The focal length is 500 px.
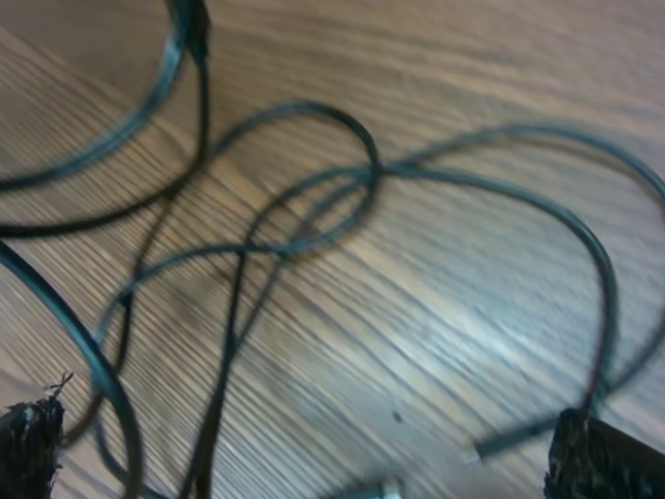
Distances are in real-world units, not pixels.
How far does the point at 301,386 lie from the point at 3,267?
0.669 ft

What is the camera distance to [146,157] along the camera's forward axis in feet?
0.956

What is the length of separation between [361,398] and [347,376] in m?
0.011

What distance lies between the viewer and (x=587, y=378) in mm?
206

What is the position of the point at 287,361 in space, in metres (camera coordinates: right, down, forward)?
(-0.021, 0.054, 0.237)

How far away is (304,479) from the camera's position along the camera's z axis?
0.221m

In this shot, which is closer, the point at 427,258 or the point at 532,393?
the point at 532,393

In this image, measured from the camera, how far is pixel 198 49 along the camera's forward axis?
0.999 feet

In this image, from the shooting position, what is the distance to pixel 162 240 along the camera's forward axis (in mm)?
273

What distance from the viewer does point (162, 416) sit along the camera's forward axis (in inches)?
9.63

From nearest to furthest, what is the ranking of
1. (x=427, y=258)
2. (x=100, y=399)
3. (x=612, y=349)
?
(x=612, y=349) < (x=427, y=258) < (x=100, y=399)

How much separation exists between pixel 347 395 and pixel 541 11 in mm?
214

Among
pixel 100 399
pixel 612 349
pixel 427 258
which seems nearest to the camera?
pixel 612 349

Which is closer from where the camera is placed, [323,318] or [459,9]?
[323,318]

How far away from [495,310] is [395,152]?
91 millimetres

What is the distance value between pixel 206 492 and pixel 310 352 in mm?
81

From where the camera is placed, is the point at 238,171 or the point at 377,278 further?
the point at 238,171

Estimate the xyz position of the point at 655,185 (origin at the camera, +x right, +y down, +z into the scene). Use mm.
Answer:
(140, -28, 220)

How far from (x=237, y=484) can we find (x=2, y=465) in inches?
6.68

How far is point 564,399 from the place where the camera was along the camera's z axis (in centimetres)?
20.6

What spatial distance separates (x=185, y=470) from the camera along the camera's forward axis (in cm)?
23.5

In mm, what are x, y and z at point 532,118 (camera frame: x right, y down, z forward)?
(95, -62, 242)

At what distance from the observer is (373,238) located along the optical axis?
0.800 feet
